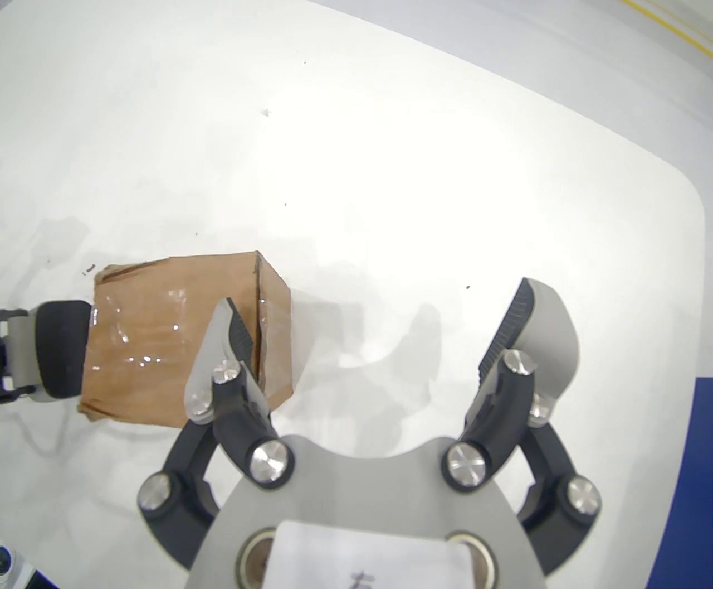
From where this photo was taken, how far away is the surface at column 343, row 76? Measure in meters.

0.278

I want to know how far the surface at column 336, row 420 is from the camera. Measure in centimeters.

18.8

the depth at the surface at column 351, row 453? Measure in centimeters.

18.3

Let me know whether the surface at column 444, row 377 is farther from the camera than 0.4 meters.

No.

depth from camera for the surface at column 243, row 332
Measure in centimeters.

10.2

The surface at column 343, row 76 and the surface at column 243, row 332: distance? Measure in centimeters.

29.7

